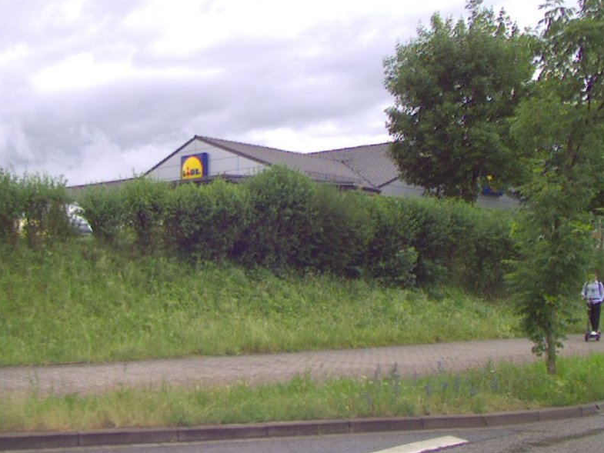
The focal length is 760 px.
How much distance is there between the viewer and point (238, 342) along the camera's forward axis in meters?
15.2

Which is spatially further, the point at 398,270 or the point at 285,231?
the point at 398,270

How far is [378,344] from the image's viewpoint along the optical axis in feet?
58.0

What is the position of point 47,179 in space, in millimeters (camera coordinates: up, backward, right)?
(1040, -16706, -5716)

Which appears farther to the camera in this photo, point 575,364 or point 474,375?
point 575,364

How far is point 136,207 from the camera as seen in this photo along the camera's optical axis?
59.5 feet

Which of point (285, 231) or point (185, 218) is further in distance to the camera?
point (285, 231)

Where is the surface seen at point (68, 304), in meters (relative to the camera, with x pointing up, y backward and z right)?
(-1.52, -15.21, -4.79)

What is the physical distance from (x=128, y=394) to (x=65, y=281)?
8806 mm

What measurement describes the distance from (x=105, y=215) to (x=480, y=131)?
62.6 ft

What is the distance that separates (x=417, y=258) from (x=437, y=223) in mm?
1385

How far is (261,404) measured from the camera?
27.4 ft

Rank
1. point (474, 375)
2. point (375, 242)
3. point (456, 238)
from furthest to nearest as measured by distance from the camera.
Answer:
point (456, 238) → point (375, 242) → point (474, 375)

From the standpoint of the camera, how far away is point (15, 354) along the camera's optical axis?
39.2ft

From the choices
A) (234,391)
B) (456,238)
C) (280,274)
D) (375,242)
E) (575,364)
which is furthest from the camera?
(456,238)

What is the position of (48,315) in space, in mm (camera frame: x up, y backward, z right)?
(-1661, -14414, -4975)

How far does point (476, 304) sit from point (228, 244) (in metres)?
9.73

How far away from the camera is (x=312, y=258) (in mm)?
22489

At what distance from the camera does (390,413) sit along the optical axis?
342 inches

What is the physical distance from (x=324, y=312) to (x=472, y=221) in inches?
377

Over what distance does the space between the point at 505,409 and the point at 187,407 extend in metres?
4.11

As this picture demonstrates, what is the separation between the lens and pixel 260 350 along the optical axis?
15.2 metres

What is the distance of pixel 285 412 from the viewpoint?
8.24 metres
